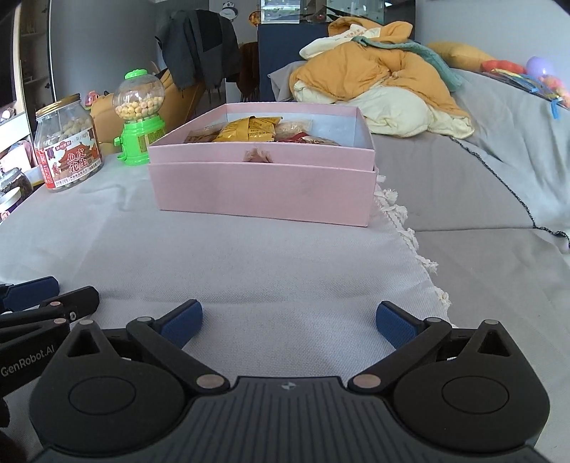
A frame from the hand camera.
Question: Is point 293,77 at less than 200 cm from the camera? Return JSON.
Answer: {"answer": true}

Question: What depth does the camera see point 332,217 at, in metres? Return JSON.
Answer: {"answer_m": 0.217}

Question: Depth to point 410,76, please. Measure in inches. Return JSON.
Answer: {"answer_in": 26.8}

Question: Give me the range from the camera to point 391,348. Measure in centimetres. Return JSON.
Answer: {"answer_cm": 13.1}

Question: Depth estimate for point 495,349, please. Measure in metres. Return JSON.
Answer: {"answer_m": 0.064}

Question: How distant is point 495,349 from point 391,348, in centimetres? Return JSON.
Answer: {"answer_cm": 7.1}

